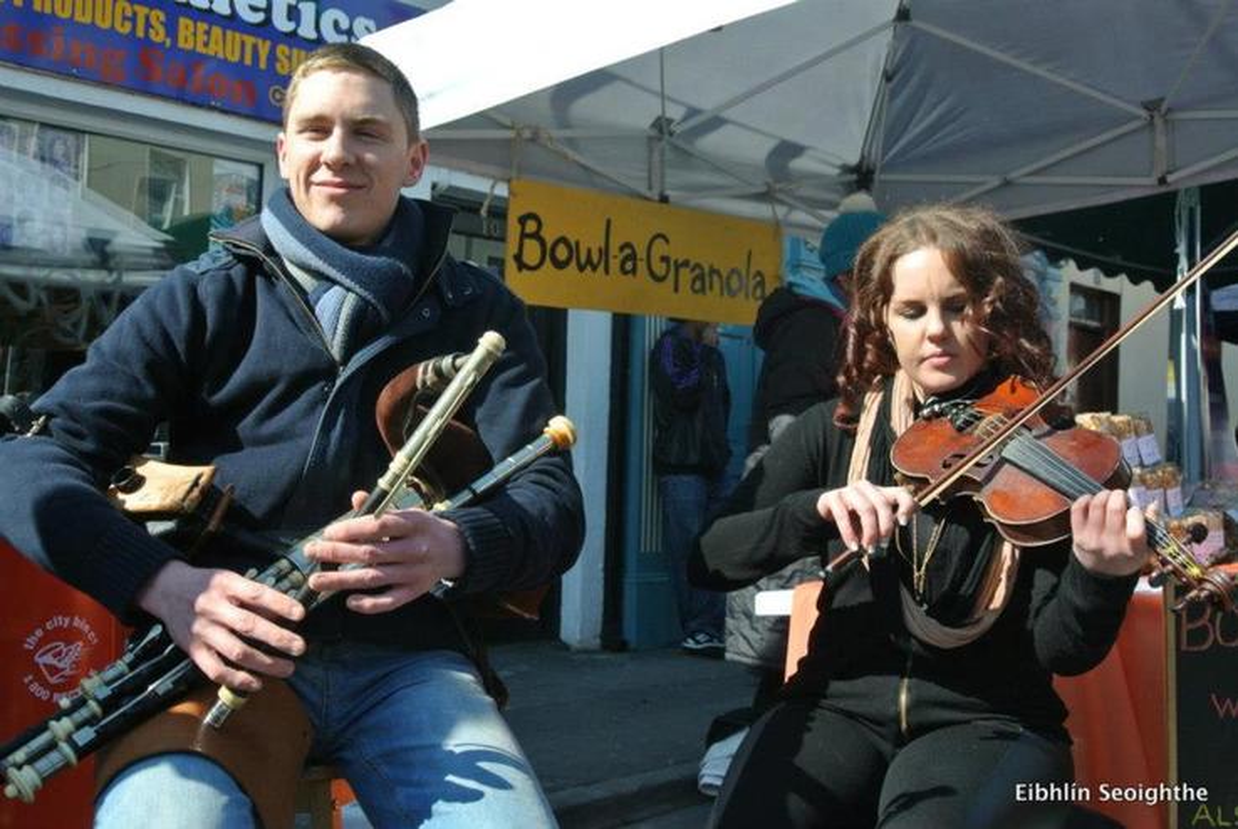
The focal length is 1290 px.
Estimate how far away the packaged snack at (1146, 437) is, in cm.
377.7
